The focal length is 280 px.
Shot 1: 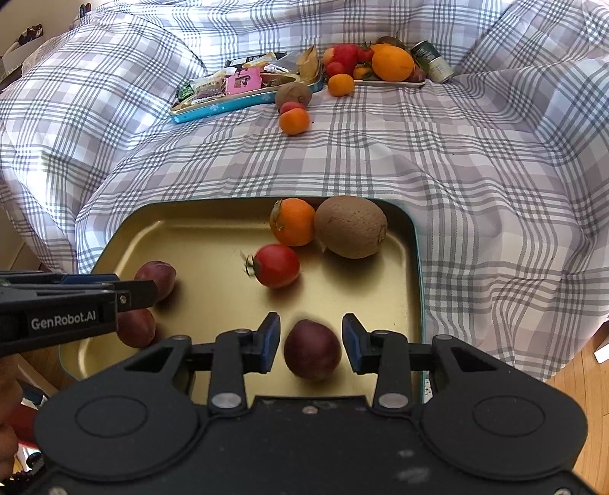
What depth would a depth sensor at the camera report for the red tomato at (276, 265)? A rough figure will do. Around 0.21 metres.
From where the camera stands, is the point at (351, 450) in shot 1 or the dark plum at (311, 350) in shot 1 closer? the point at (351, 450) in shot 1
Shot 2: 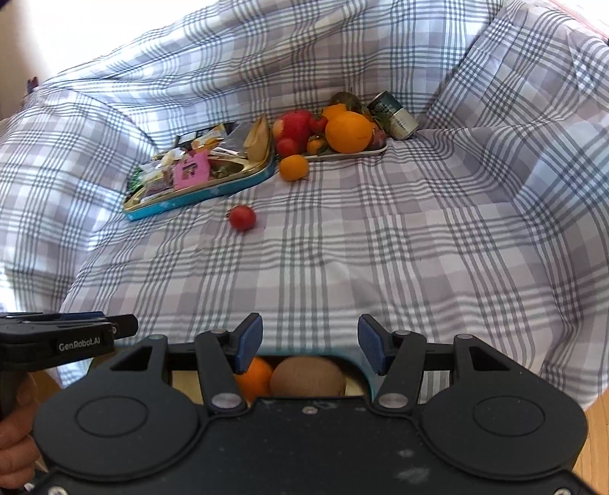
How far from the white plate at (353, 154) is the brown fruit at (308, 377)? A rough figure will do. It comes to 0.34 metres.
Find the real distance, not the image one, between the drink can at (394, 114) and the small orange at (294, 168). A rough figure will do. Approximately 0.22 metres.
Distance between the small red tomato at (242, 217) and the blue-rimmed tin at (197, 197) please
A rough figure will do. Roughly 0.13 metres in a straight line.
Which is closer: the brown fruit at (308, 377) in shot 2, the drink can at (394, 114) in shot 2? Pretty sure it's the brown fruit.
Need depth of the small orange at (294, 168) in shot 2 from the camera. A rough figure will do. Roughly 0.41 metres.
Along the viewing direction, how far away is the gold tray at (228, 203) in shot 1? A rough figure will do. It's roughly 0.27 metres from the lens.
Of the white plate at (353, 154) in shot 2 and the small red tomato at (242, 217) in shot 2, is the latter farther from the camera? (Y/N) N
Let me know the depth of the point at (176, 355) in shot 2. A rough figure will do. 0.08 metres from the camera.
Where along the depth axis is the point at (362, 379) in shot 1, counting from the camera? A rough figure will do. About 0.18 metres.
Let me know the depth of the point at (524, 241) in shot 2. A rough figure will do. I'd say 0.26 metres.
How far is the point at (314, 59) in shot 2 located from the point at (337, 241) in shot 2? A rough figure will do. Close to 0.38 metres.
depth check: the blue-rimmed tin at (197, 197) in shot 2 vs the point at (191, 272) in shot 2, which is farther the blue-rimmed tin at (197, 197) in shot 2
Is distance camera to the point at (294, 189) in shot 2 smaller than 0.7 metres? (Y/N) Y
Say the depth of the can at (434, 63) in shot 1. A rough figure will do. That's 0.44 metres.
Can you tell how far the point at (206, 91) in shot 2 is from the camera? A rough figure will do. Approximately 0.46 metres.
